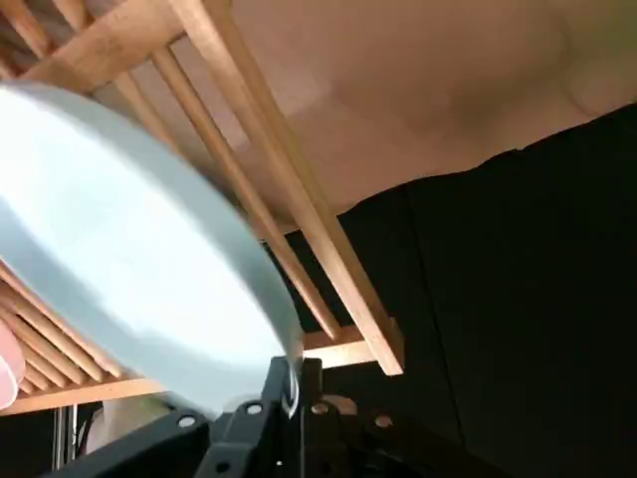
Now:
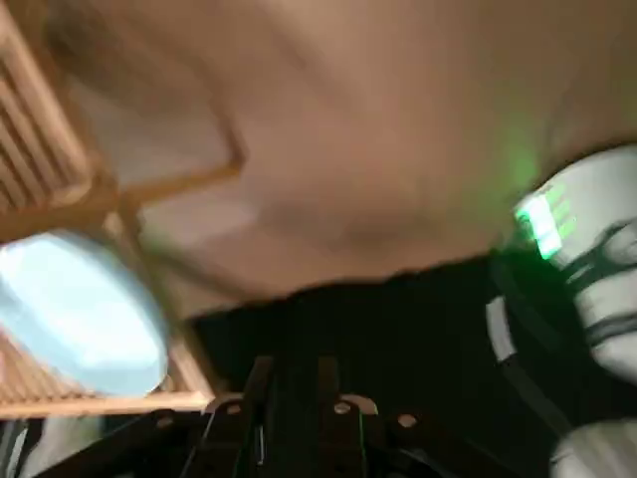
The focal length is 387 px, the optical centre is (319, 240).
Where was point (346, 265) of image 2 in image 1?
[431, 155]
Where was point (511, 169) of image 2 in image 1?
out of view
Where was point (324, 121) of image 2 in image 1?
out of view
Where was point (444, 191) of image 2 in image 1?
out of view
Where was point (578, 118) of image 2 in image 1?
out of view
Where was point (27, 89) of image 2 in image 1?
out of view
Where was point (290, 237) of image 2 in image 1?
[369, 117]
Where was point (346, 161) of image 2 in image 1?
out of view
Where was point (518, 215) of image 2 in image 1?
out of view
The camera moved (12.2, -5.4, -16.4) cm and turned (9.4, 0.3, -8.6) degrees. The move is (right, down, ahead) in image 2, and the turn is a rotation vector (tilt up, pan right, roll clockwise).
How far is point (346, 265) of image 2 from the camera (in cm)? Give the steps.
Match in image 1: (431, 155)
Lens distortion: small
Without the rotation = (431, 155) rotated by (-9.4, -0.3, 8.6) degrees = (433, 237)
Shift in x = 433 - 346 = 87 px
Pixels from centre = 433 - 319 = 114 px
Depth = (focal length * move right - pixels from centre * move ahead) / shift = (387 * 12.2 - 114 * (-16.4)) / 87 = (4721.4 - (-1869.6)) / 87 = 6591 / 87 = 75.8 cm
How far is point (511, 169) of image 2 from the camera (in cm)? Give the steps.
Match in image 1: out of view, so can't triangulate
Estimated depth: about 48.3 cm
